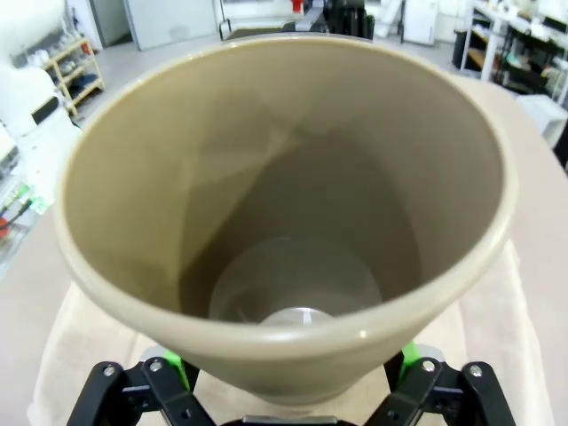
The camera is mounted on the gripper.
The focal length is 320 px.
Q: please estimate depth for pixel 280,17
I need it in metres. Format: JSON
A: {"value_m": 3.205}
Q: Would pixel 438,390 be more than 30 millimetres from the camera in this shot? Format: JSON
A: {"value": true}
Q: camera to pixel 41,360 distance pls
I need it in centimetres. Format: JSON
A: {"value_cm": 18.1}
